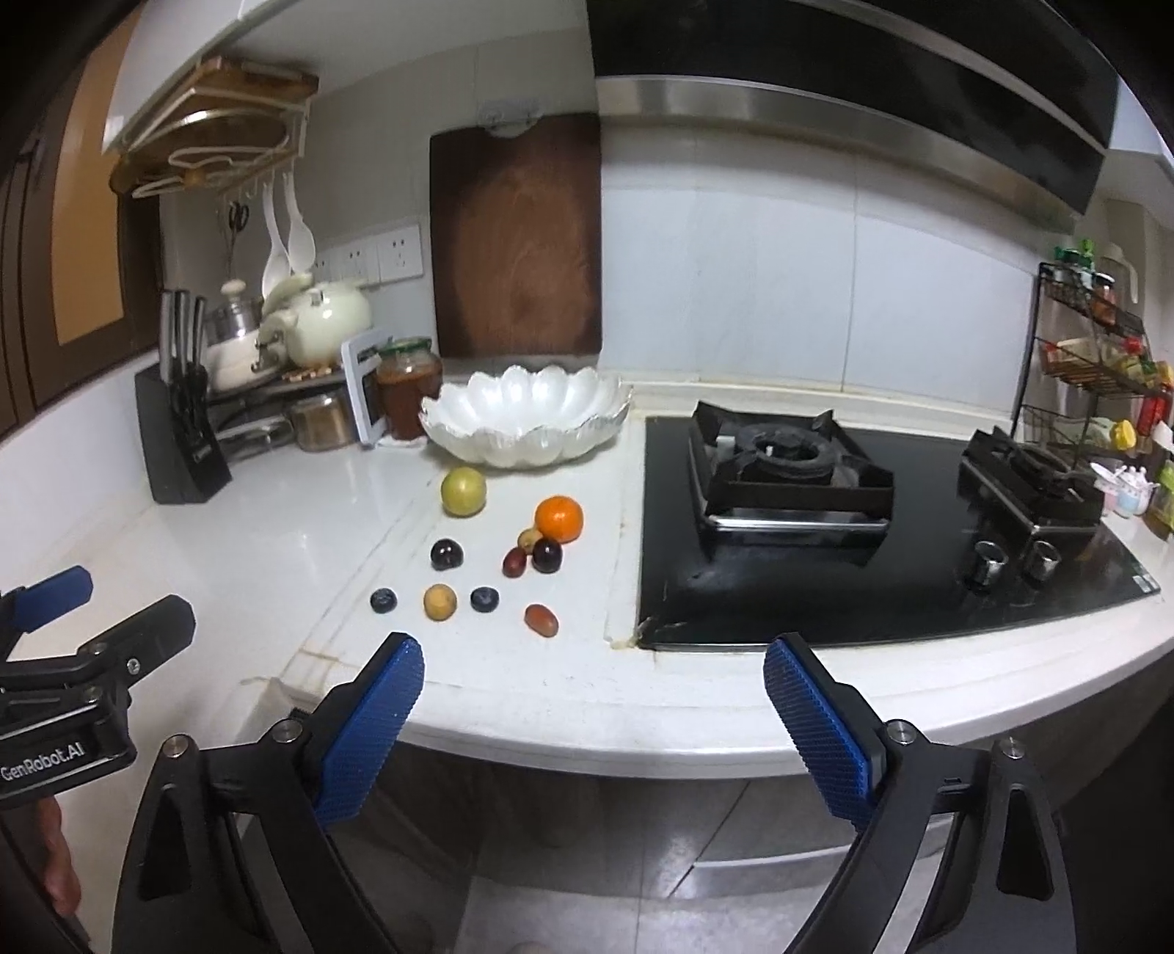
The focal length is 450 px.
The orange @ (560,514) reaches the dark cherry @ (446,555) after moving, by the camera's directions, 4 in to the left, 1 in down and 1 in back.
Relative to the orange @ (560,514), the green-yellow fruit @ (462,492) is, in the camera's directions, 4 in to the left, 1 in up and 1 in forward.
